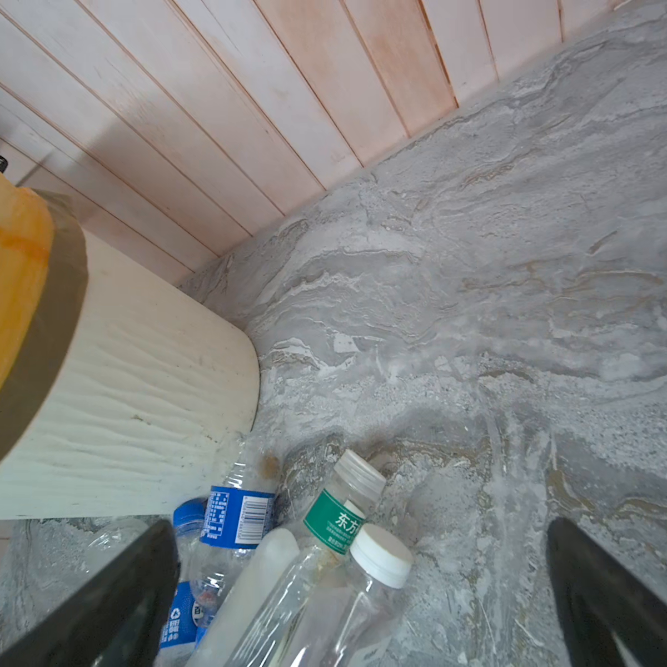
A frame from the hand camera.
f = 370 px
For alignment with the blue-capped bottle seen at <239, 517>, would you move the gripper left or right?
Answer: left
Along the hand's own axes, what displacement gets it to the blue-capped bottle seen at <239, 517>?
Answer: left 9.7 cm, down 18.2 cm, forward 14.9 cm
